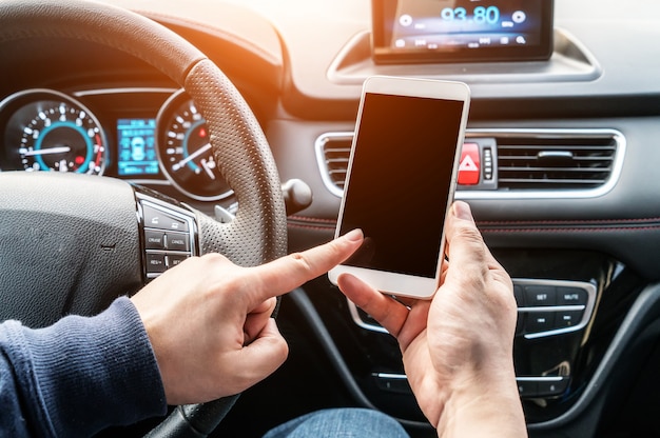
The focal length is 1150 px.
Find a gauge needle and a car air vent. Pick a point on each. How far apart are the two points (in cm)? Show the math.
Gauge needle: at (45, 151), depth ~ 112.3 cm
Car air vent: at (517, 162), depth ~ 107.6 cm
Difference in the image plane ~ 45.5 cm
Depth difference = 112.3 - 107.6 = 4.7 cm
Straight-line distance = sqrt(difference in the image plane**2 + depth difference**2) = sqrt(45.5**2 + 4.7**2) = 45.7 cm
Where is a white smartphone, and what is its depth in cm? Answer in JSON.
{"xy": [402, 181], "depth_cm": 85.2}
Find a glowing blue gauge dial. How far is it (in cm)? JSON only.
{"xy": [188, 151], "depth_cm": 112.0}
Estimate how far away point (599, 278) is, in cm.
110.4
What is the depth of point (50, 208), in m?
0.871
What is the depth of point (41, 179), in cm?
88.8
